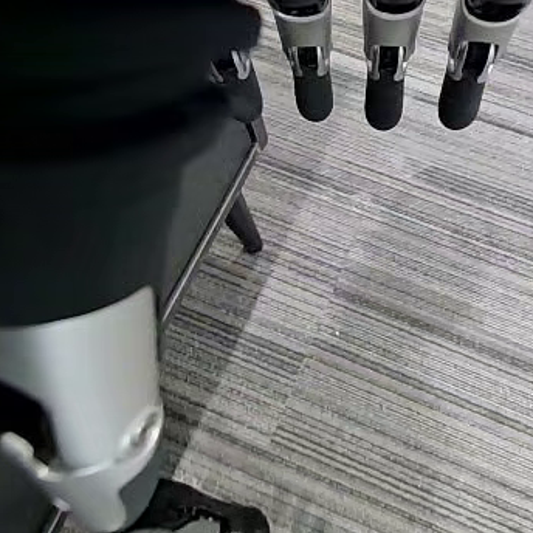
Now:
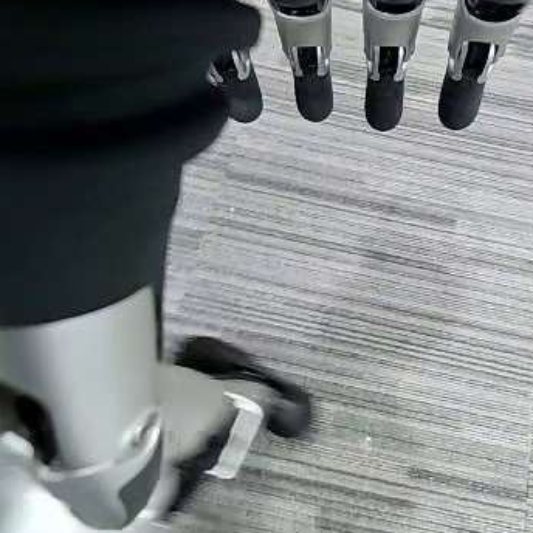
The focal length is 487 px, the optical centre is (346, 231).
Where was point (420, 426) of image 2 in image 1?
out of view
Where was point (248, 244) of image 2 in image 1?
[353, 381]
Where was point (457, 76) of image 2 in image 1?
on the gripper
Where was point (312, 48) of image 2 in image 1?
on the gripper
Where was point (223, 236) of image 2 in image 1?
[327, 368]
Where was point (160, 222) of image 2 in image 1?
on the gripper
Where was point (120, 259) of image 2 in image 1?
on the gripper
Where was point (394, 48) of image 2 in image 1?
on the gripper
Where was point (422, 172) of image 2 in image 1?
out of view
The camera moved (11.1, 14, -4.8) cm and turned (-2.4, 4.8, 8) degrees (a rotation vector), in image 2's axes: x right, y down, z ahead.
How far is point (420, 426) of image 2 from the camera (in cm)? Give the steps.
Same point in image 1: out of view, so can't triangulate
Estimated depth ≈ 57.3 cm
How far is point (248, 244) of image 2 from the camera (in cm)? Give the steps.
Same point in image 1: (353, 381)
Lens distortion: small
Corrected for the turn = (353, 381) rotated by (2.4, -4.8, -8) degrees = (332, 359)
Parallax in y = 359 - 244 = 115 px
Pixels from centre = 359 - 231 = 128 px
Depth = (focal length × move down - pixels from centre × move ahead) / parallax = (487 × 14 - 128 × (-4.8)) / 115 = (6818 - (-614.4)) / 115 = 7432.4 / 115 = 64.6 cm
